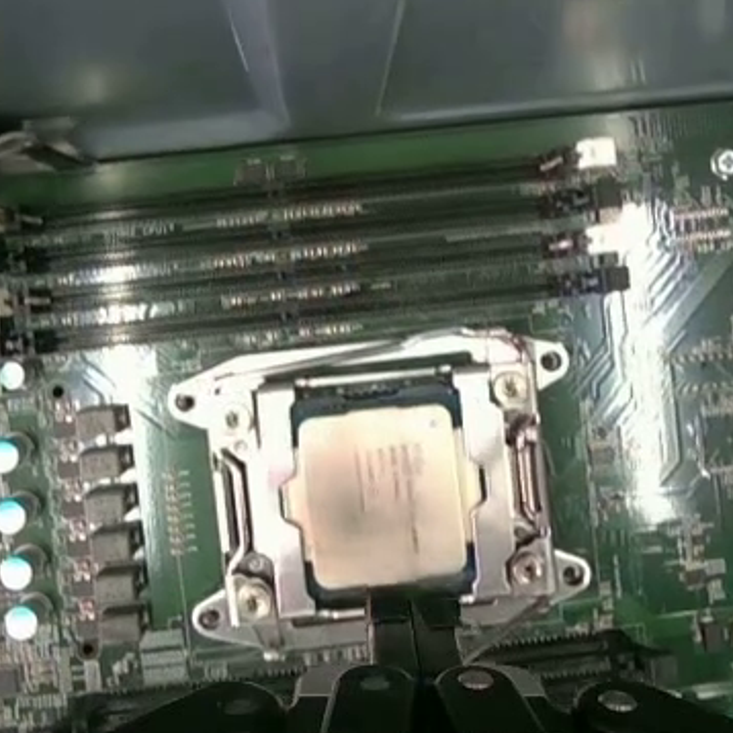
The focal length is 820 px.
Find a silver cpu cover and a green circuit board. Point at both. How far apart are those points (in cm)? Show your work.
Silver cpu cover: at (379, 463), depth ≈ 20.1 cm
Green circuit board: at (717, 385), depth ≈ 21.2 cm
Offset across the image ≈ 9.1 cm
Depth offset = 21.2 - 20.1 = 1.1 cm
Distance = sqrt(offset across the image^2 + depth offset^2) = sqrt(9.1^2 + 1.1^2) = 9.2 cm
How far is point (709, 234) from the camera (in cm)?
21.2
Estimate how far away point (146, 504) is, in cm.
20.7
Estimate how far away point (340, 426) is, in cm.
20.1
